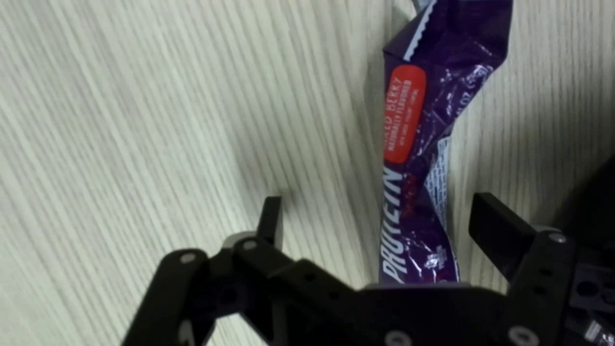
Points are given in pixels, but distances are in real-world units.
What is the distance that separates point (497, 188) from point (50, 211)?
212 millimetres

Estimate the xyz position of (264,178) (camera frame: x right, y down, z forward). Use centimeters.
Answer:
(-2.1, 0.2, 16.4)

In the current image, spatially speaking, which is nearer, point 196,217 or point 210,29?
point 210,29

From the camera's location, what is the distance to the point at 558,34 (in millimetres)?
148

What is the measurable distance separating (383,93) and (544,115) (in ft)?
0.246

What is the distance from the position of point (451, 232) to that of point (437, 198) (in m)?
0.038

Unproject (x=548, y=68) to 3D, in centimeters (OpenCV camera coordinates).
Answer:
(10.4, -4.5, 15.3)

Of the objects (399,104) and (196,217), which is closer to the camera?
(399,104)

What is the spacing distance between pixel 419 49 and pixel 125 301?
18.4 cm

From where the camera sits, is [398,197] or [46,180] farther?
[46,180]

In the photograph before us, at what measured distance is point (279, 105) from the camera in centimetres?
15.3

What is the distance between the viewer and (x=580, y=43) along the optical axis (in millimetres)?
150

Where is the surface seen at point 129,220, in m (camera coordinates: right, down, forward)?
(-0.086, 0.022, 0.168)

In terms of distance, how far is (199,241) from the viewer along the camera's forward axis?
17.3cm

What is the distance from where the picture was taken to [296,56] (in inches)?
5.78

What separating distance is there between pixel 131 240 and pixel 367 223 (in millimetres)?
116

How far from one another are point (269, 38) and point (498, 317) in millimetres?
124

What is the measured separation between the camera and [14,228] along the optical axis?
16.7 cm

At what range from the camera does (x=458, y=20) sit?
0.123 meters

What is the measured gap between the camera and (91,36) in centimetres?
14.1

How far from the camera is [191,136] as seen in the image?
15.6cm
